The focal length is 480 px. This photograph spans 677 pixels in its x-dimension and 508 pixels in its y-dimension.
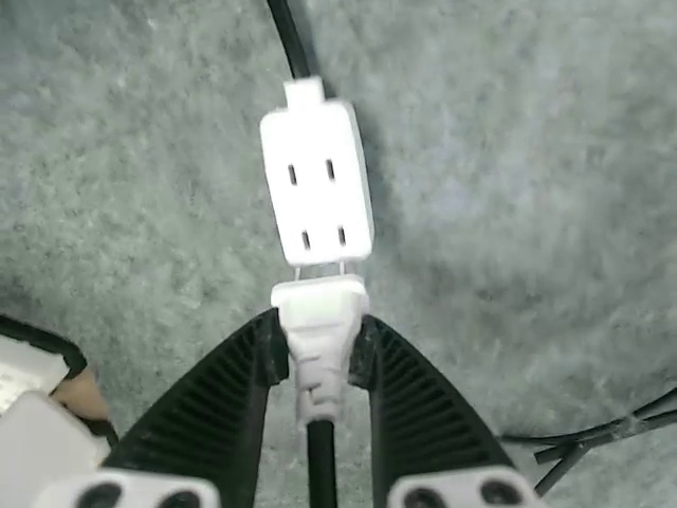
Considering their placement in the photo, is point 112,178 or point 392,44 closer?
point 392,44

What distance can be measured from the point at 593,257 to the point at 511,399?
2.94 inches

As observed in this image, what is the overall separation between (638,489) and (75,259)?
0.279 metres

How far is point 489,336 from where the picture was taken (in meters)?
0.194

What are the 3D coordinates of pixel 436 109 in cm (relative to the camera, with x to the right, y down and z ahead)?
(2.8, -4.6, 15.2)

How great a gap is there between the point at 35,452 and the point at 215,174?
0.139m

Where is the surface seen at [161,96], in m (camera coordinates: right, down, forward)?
(-0.062, -0.053, 0.160)

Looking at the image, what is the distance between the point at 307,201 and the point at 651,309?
0.446 ft

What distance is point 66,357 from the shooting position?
21.6 cm

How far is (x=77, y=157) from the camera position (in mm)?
174

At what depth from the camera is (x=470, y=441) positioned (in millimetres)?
89

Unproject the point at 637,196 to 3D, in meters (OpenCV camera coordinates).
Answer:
(0.096, -0.019, 0.159)

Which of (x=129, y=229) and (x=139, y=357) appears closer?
(x=129, y=229)

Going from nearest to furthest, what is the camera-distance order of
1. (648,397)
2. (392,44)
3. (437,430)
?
1. (437,430)
2. (392,44)
3. (648,397)

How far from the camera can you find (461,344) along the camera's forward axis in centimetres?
19.7

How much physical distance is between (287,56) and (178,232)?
80mm

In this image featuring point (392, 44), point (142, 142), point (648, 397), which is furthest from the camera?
point (648, 397)

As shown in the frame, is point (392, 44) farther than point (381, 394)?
Yes

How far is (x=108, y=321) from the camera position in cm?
21.0

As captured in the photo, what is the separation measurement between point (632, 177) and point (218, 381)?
0.142 meters

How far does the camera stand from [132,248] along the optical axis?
0.191 meters

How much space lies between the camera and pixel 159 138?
16.7 cm

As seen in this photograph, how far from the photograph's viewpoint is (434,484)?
78 millimetres
